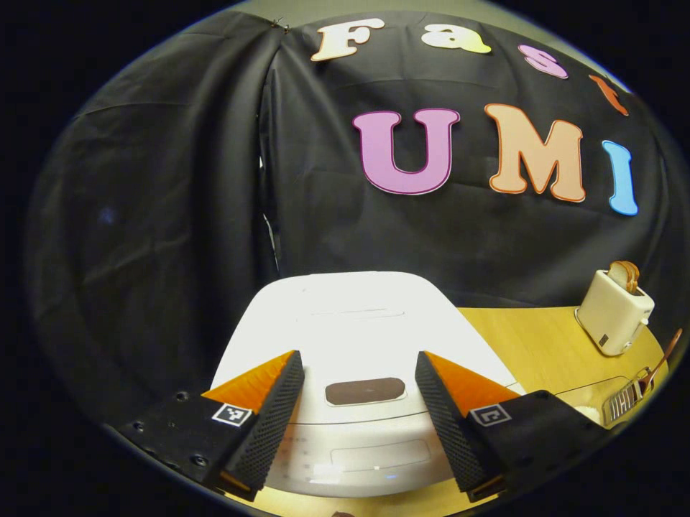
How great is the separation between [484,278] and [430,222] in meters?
0.215

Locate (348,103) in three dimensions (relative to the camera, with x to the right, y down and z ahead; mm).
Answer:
(2, -425, 435)

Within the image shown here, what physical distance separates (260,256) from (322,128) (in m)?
0.410

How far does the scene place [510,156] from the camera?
1.205 ft

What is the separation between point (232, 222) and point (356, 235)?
302mm

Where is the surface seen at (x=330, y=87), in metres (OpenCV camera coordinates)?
(-0.048, -0.493, 0.432)

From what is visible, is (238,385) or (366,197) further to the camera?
(366,197)

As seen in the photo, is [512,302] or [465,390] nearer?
[465,390]

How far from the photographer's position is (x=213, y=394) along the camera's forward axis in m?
0.083

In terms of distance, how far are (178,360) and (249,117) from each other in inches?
26.33

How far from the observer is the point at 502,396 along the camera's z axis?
0.241ft

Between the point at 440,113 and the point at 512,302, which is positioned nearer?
the point at 440,113

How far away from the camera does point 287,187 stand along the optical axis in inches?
20.75

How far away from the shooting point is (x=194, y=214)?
41.3cm

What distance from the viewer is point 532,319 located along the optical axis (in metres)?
0.474

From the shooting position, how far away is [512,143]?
0.346 m

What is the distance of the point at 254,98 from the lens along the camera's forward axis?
1.437ft
